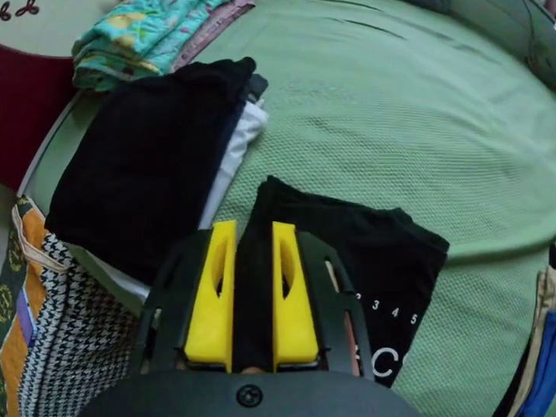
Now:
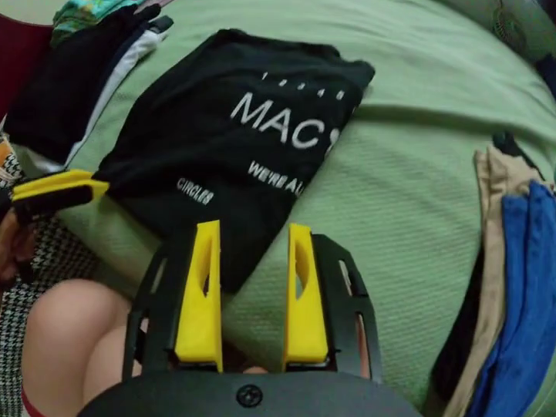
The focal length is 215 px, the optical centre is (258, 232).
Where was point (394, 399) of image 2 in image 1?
on the gripper
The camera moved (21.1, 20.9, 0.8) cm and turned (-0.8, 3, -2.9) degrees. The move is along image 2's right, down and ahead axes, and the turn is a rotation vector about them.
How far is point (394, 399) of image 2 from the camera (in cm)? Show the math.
Same point in image 1: it moves with the camera, so can't triangulate
Depth: about 4.1 cm
